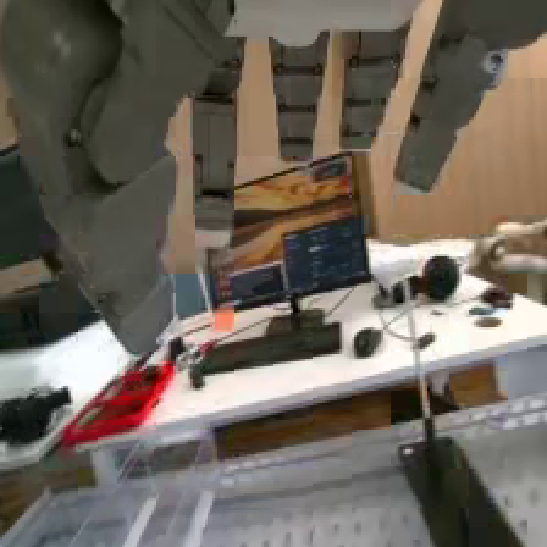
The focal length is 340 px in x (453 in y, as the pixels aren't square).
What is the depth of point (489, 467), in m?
0.364
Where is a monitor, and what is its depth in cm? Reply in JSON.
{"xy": [299, 233], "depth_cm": 110.1}
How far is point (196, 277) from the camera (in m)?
2.556
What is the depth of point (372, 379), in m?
0.745
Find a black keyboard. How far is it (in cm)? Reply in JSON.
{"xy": [269, 350], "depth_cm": 96.6}
